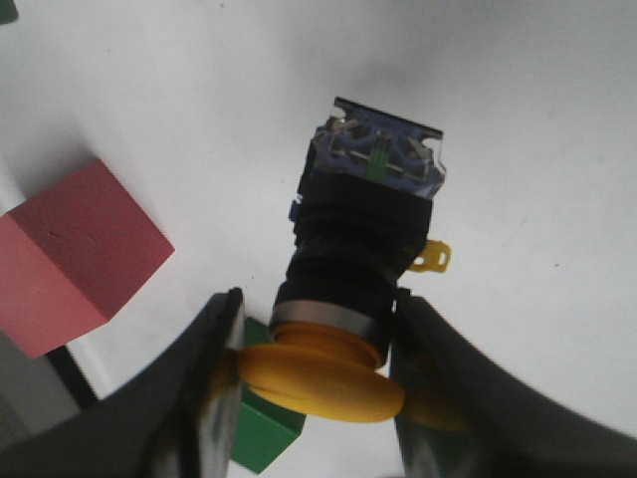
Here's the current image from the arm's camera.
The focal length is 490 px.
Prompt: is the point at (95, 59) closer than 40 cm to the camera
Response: Yes.

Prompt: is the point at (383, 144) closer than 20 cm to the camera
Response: Yes.

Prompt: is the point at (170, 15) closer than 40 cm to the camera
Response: Yes.

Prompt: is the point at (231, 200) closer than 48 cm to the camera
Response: Yes.

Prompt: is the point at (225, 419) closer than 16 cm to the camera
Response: Yes.

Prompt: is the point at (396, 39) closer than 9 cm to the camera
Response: No.

